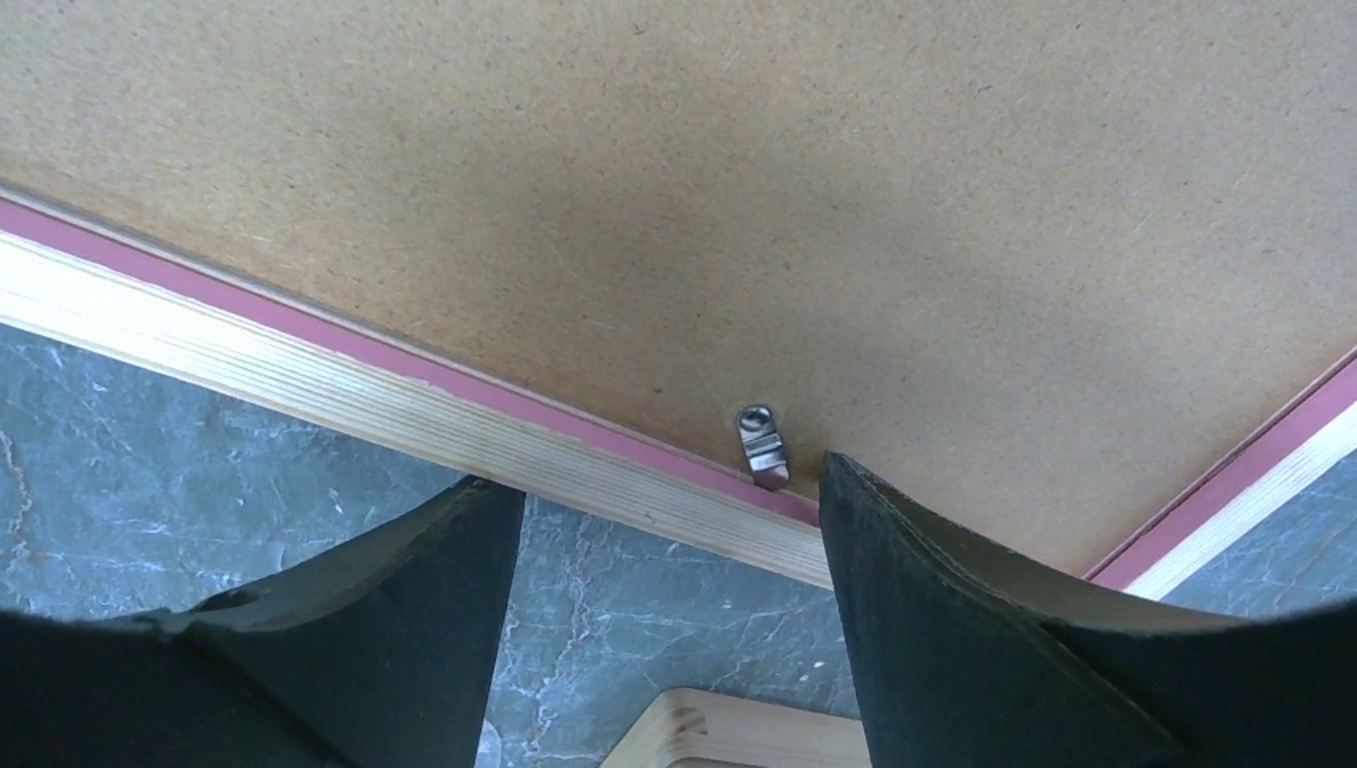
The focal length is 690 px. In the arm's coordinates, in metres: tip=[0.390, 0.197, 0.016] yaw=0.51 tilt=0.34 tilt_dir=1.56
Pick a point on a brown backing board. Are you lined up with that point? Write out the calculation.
Brown backing board: at (964, 228)
Going straight down, the gripper lands at: (669, 466)
Error right in the image ≈ 0.053 m
Error up in the image ≈ 0.052 m
Image right, in the arm's axes = (cos(yaw), sin(yaw)) = (cos(0.51), sin(0.51)) = (0.873, 0.488)
Image up, in the arm's axes = (-sin(yaw), cos(yaw)) = (-0.488, 0.873)
Move = error right × image right + error up × image up = 0.053 × (0.873, 0.488) + 0.052 × (-0.488, 0.873) = (0.021, 0.071) m
New position = tip + move = (0.390, 0.197) + (0.021, 0.071) = (0.411, 0.268) m
Distance to move = √(0.021² + 0.071²) = 0.074 m
Lined up (within 0.02 m)? 0.074 ≥ 0.02, so no
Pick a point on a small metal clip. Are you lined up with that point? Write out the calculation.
Small metal clip: at (765, 452)
Going straight down, the gripper lands at: (669, 466)
Error right in the image ≈ 0.019 m
Error up in the image ≈ 0.004 m
Image right, in the arm's axes = (cos(yaw), sin(yaw)) = (cos(0.51), sin(0.51)) = (0.873, 0.488)
Image up, in the arm's axes = (-sin(yaw), cos(yaw)) = (-0.488, 0.873)
Move = error right × image right + error up × image up = 0.019 × (0.873, 0.488) + 0.004 × (-0.488, 0.873) = (0.015, 0.013) m
New position = tip + move = (0.390, 0.197) + (0.015, 0.013) = (0.405, 0.210) m
Distance to move = √(0.015² + 0.013²) = 0.01985 m
Lined up (within 0.02 m)? 0.01985 < 0.02, so yes
